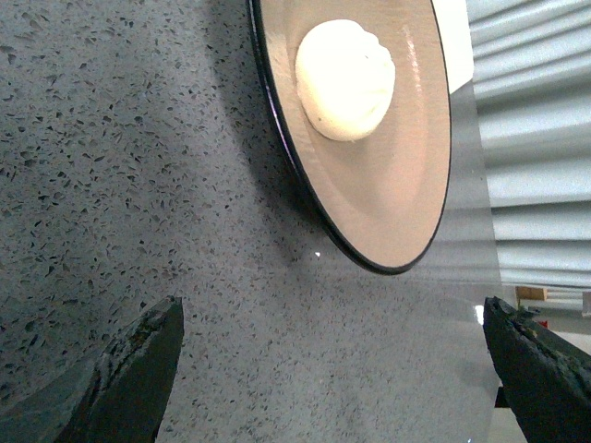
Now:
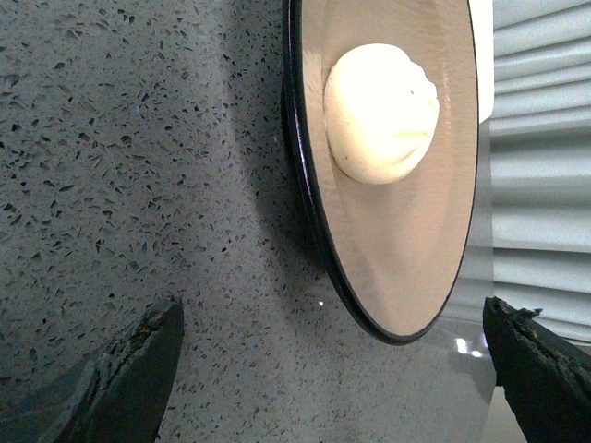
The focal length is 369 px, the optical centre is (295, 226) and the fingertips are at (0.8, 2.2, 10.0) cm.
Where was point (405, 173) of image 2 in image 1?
[373, 127]
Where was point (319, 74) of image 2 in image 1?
[285, 50]
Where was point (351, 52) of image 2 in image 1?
[313, 30]
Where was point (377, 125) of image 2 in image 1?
[340, 87]
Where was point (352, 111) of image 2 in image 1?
[318, 79]
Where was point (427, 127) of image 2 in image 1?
[384, 85]
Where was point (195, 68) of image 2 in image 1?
[185, 59]
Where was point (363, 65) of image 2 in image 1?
[323, 40]
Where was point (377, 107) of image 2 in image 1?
[338, 73]
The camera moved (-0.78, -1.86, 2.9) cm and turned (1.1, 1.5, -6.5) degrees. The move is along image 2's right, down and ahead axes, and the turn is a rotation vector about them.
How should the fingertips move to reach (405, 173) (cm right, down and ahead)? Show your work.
In image 1: (373, 127)
Lens distortion: small
With the camera's turn undone = (373, 127) rotated by (-1.1, -1.5, 6.5) degrees = (373, 144)
Shift in x = 373 − 405 = -32 px
Pixels from centre = 373 − 295 = 78 px
Depth = (focal length × move right − pixels from centre × move ahead) ÷ shift = (369 × (-0.78) − 78 × 2.9) ÷ (-32) = (-287.82 − 226.2) ÷ (-32) = -514.02 ÷ (-32) = 16.1 cm
Right of the camera = (x − centre x) × depth ÷ focal length = (405 − 295) × 16.1 ÷ 369 = 4.8 cm
Down from the camera = (y − centre y) × depth ÷ focal length = (173 − 226) × 16.1 ÷ 369 = -2.3 cm
Offset = (right, down, depth) − fingertips = (4.8, -2.3, 16.1) − (0.8, 2.2, 10.0) = (4.0, -4.5, 6.1) cm
Between the fingers? no
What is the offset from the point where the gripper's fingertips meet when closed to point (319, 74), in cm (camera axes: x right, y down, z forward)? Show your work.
In image 1: (285, 50)
Lens distortion: small
With the camera's turn undone = (285, 50) rotated by (-1.1, -1.5, 6.5) degrees = (295, 58)
Shift in x = 295 − 319 = -24 px
Pixels from centre = 295 − 295 = 0 px
Depth = (focal length × move right − pixels from centre × move ahead) ÷ shift = (369 × (-0.78) − 0 × 2.9) ÷ (-24) = (-287.82 − 0) ÷ (-24) = -287.82 ÷ (-24) = 12.0 cm
Right of the camera = (x − centre x) × depth ÷ focal length = (319 − 295) × 12.0 ÷ 369 = 0.8 cm
Down from the camera = (y − centre y) × depth ÷ focal length = (74 − 226) × 12.0 ÷ 369 = -4.9 cm
Offset = (right, down, depth) − fingertips = (0.8, -4.9, 12.0) − (0.8, 2.2, 10.0) = (0.0, -7.1, 2.0) cm
Between the fingers? no
